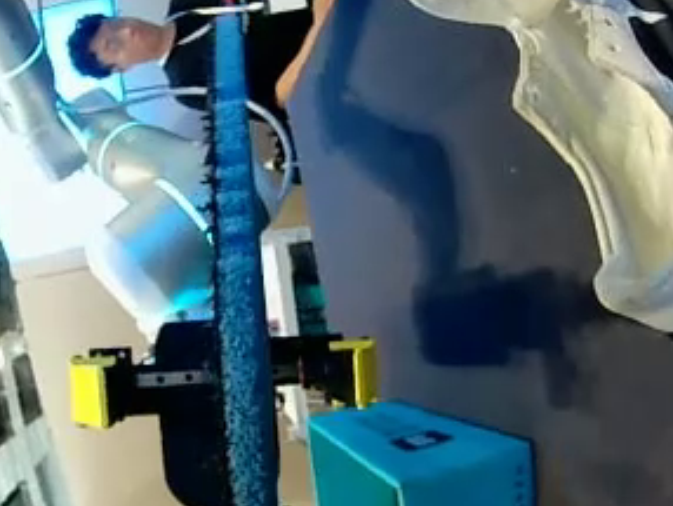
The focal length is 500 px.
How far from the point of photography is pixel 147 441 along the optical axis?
7.578 feet

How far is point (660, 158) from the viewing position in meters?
0.23

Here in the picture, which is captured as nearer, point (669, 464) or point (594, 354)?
point (669, 464)

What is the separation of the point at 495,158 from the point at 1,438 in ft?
22.25

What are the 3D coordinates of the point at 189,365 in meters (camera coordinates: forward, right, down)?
(0.247, -0.076, 0.058)

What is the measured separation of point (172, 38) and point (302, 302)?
3.516ft

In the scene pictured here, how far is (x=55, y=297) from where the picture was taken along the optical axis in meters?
2.14

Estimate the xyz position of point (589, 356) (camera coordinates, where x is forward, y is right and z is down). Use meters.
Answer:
(0.347, 0.199, 0.073)

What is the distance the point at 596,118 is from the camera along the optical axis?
0.800 feet

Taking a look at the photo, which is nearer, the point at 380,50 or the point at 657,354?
the point at 657,354

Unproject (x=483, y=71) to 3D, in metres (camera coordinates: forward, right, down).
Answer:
(0.433, 0.140, -0.171)

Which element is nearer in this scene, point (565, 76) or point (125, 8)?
point (565, 76)

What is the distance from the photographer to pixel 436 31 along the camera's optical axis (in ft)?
1.61

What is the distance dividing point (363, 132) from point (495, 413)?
444mm

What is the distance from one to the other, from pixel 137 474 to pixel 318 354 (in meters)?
2.55

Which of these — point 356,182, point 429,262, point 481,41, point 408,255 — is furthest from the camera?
point 356,182

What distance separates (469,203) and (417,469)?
0.26 m

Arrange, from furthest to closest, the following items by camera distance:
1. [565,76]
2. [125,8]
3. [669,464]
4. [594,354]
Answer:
[125,8]
[594,354]
[669,464]
[565,76]

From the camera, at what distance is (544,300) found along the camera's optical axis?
15.57 inches

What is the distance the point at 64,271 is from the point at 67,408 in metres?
0.71

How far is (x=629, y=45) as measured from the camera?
0.576ft

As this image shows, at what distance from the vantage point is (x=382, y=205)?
0.71 metres

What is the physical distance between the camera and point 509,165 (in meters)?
0.42
